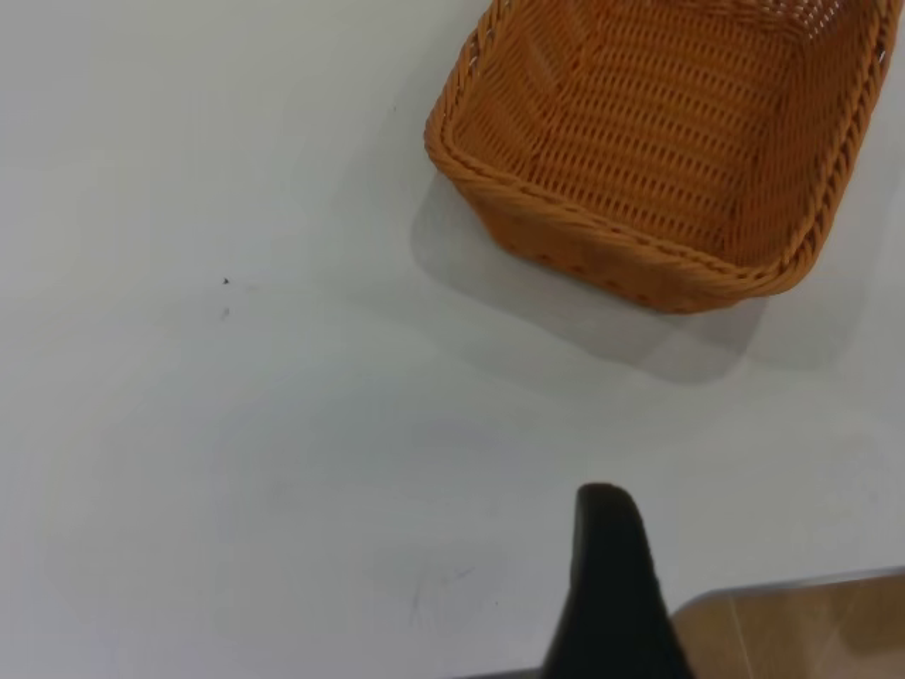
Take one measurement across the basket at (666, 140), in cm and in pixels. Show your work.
True span ≈ 20.1 cm
Edges: (430, 157), (856, 157)
Apparent span = 856 − 430 = 426 px
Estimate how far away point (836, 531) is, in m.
0.437
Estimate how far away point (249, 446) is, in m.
0.454
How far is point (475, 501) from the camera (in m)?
0.441
